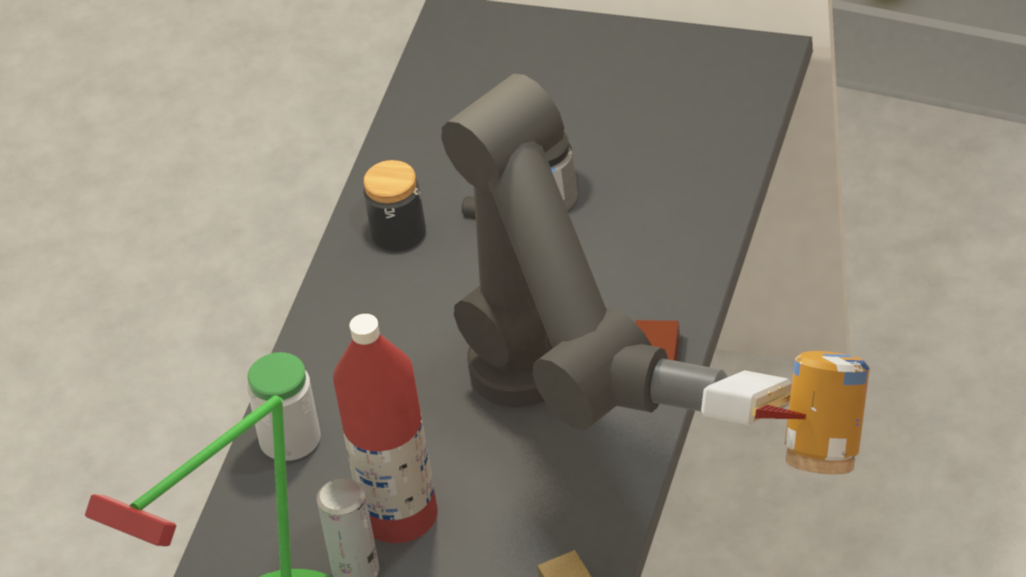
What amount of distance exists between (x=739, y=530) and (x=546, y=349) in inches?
31.55

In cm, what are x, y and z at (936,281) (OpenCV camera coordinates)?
(60.6, -1.0, 527.8)

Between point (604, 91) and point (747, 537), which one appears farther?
point (747, 537)

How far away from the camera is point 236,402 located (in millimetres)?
5250

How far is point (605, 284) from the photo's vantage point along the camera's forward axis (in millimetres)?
4403

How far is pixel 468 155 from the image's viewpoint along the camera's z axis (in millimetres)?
3994

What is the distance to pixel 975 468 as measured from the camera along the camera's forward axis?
5.025m

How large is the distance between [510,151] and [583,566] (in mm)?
464

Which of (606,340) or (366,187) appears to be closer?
(606,340)

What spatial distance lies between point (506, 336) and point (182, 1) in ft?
6.040

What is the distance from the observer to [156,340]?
535.3cm

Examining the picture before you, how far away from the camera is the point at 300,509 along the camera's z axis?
4202 millimetres

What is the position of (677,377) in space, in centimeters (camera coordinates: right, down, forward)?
(17.3, 9.3, 388.3)

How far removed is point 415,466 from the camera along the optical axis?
4.081 m

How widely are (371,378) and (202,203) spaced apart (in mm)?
1614

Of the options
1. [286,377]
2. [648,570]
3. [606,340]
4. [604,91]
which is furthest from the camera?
[648,570]

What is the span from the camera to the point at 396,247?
4.465 metres
